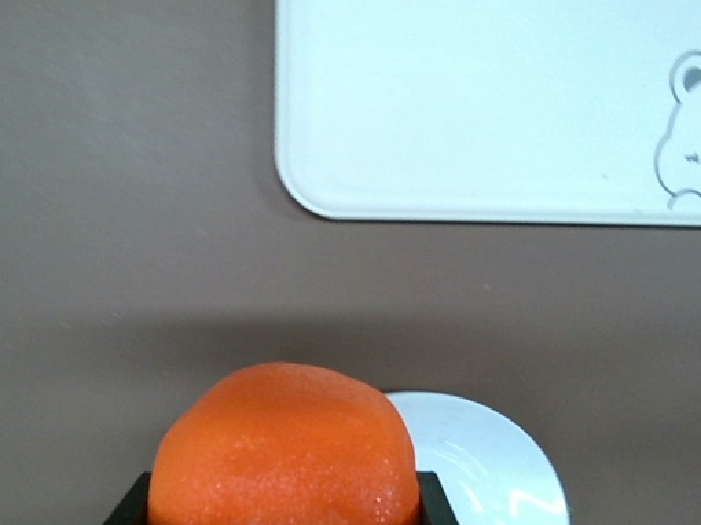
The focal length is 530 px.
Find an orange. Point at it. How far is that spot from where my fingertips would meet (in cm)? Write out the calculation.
Where the fingertips would meet: at (288, 493), depth: about 16.4 cm
Orange: at (282, 511), depth: about 12.8 cm
Forward = object depth - fingertip depth = 12.8 - 16.4 = -3.6 cm
Right of the fingertips: about 0.1 cm
Down from the fingertips: about -0.9 cm
Total distance = sqrt(forward^2 + right^2 + down^2) = sqrt((-3.6)^2 + 0.1^2 + (-0.9)^2) = 3.7 cm
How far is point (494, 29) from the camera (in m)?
0.306
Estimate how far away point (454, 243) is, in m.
0.323
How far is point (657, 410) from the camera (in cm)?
37.2
